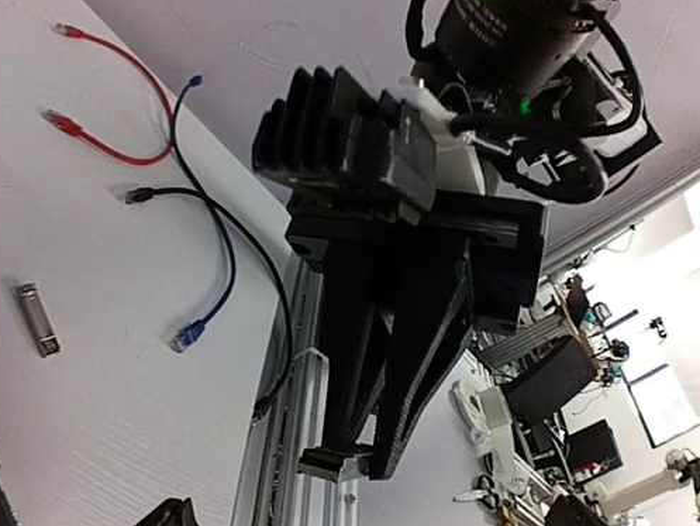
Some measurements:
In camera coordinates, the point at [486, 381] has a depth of 105.1 centimetres.
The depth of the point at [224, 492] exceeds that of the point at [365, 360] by 20.0 centimetres.
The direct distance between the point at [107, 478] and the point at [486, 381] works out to 91.4 centimetres.
